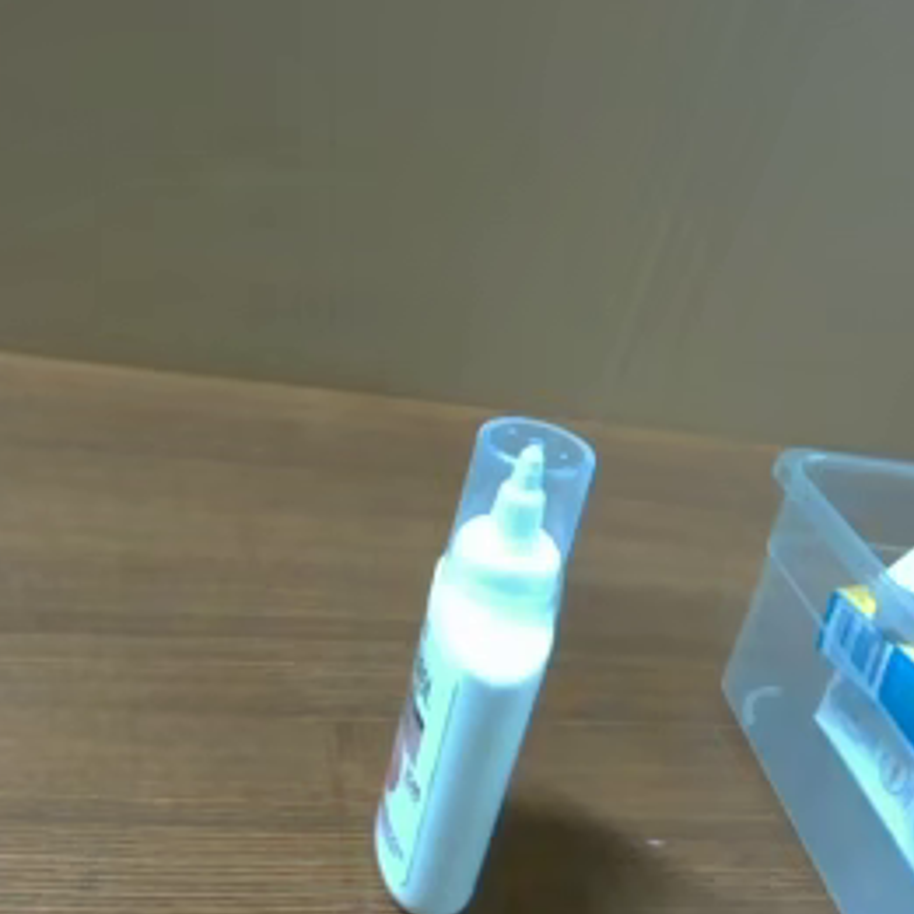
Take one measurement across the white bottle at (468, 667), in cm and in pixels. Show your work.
Physical size: about 3.0 cm
Opposite edges: (418, 656), (537, 684)
Size in pixels = sqrt((537 - 418)^2 + (684 - 656)^2) = 122 px
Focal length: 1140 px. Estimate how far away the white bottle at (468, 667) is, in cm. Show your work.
Depth = focal length * physical size / size in pixels = 1140 * 3.0 / 122 = 28.0 cm
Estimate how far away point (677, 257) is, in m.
0.61
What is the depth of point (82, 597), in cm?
41.4
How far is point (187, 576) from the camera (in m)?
0.44
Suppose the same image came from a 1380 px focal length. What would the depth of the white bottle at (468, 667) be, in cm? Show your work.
Depth = focal length * physical size / size in pixels = 1380 * 3.0 / 122 = 33.9 cm
